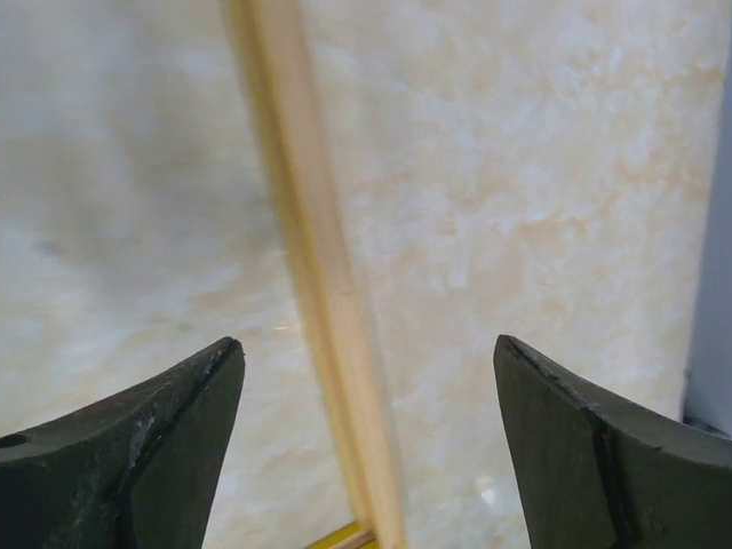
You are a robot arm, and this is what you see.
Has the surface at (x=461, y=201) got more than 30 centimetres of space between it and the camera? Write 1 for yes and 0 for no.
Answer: 0
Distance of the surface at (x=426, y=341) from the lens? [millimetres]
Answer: 258 millimetres
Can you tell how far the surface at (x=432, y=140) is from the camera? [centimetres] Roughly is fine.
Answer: 23 centimetres
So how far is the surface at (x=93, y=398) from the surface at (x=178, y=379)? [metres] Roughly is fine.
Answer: 0.11 metres
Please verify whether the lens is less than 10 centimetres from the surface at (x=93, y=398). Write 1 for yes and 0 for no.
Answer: 0
